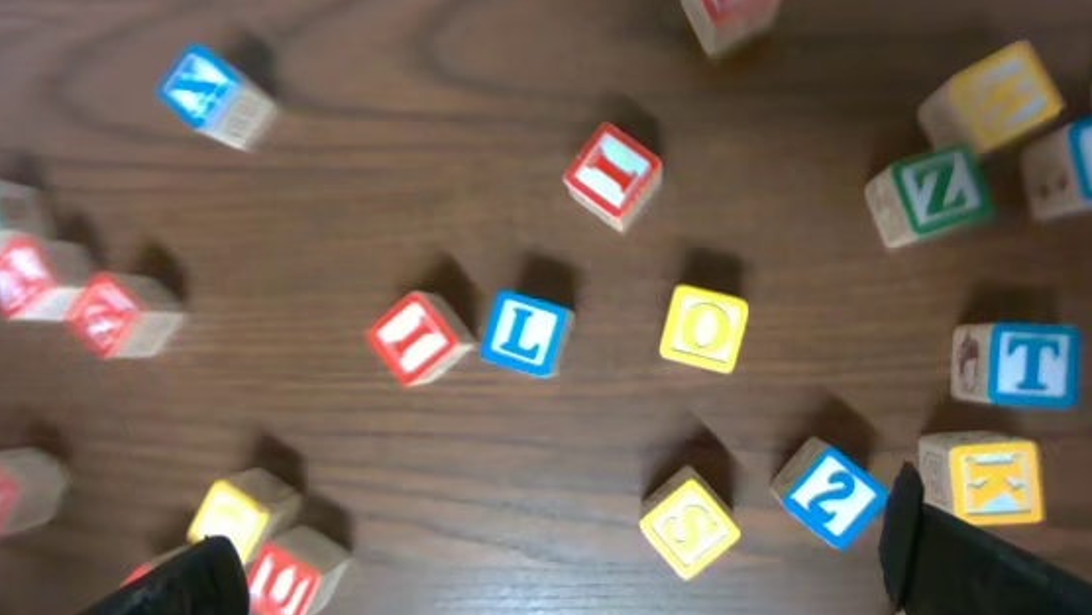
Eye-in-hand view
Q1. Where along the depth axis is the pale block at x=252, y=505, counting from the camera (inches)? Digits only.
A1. 11.1

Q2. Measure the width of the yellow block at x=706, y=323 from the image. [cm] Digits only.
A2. 3.0

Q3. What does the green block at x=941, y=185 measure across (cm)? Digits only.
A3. 3.0

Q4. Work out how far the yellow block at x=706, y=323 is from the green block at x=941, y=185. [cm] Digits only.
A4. 10.2

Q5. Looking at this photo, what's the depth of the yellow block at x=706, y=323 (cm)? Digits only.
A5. 25.2

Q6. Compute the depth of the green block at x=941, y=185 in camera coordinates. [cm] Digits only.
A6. 23.9

